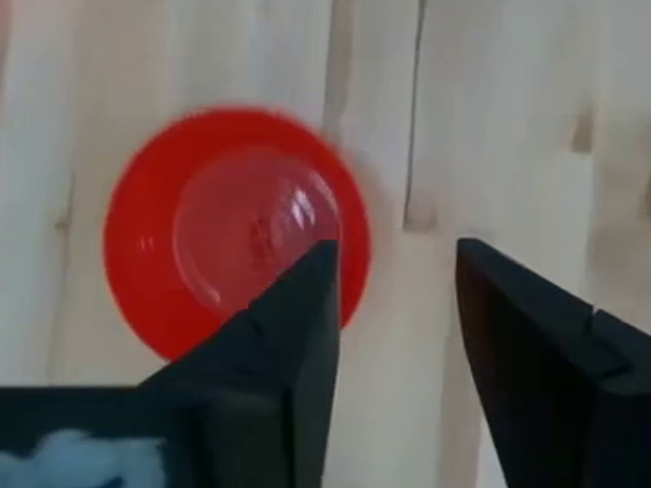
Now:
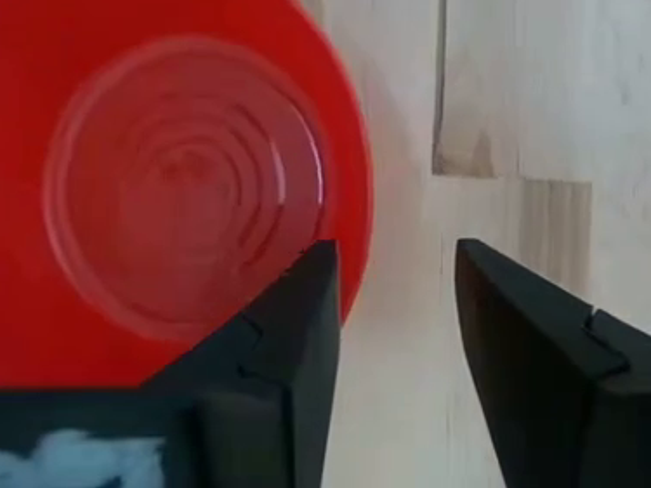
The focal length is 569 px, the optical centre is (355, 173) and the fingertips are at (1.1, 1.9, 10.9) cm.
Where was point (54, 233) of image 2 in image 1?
[179, 259]
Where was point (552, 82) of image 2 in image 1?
[473, 180]
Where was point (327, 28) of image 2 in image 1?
[342, 146]
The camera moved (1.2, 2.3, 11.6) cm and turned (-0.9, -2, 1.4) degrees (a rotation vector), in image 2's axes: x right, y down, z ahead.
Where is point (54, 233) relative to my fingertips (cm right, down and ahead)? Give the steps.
Match in image 1: (179, 259)
Lens distortion: small
Without the rotation = (179, 259) rotated by (0.9, 2, -1.4) degrees = (203, 253)
Disparity in x = 203 - 54 = 149 px
Pixels from centre = 203 - 355 = -152 px
Depth = (focal length * move right - pixels from centre * move ahead) / disparity = (569 * 1.2 - (-152) * 11.6) / 149 = (682.8 - (-1763.2)) / 149 = 2446 / 149 = 16.4 cm
Right of the camera = (x - centre x) * depth / focal length = (54 - 355) * 16.4 / 569 = -8.7 cm
Down from the camera = (y - centre y) * depth / focal length = (233 - 173) * 16.4 / 569 = 1.7 cm
From the fingertips = (right, down, depth) - fingertips = (-8.7, 1.7, 16.4) - (1.1, 1.9, 10.9) = (-9.8, -0.2, 5.5) cm
Between the fingers? no
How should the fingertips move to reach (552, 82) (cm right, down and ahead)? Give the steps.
Match in image 1: (473, 180)
Lens distortion: small
Without the rotation = (473, 180) rotated by (0.9, 2, -1.4) degrees = (494, 168)
Disparity in y = 168 - 82 = 86 px
Pixels from centre = 168 - 173 = -5 px
Depth = (focal length * move down - pixels from centre * move ahead) / disparity = (569 * 2.3 - (-5) * 11.6) / 86 = (1308.7 - (-58)) / 86 = 1366.7 / 86 = 15.9 cm
Right of the camera = (x - centre x) * depth / focal length = (552 - 355) * 15.9 / 569 = 5.5 cm
Down from the camera = (y - centre y) * depth / focal length = (82 - 173) * 15.9 / 569 = -2.5 cm
From the fingertips = (right, down, depth) - fingertips = (5.5, -2.5, 15.9) - (1.1, 1.9, 10.9) = (4.4, -4.4, 5.0) cm
Between the fingers? no
